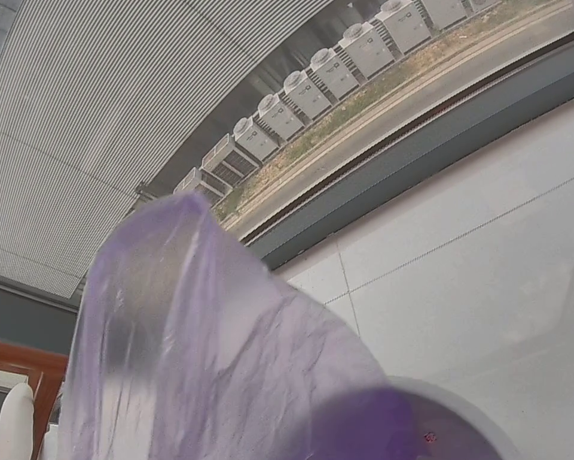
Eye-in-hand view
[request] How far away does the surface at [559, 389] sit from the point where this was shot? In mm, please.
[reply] Estimated at 266 mm.
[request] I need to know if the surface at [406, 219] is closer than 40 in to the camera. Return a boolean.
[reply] True
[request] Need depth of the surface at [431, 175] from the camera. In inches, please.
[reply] Estimated at 21.4 in.
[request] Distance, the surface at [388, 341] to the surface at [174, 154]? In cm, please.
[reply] Around 49.5 cm.
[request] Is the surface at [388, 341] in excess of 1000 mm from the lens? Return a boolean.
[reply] False
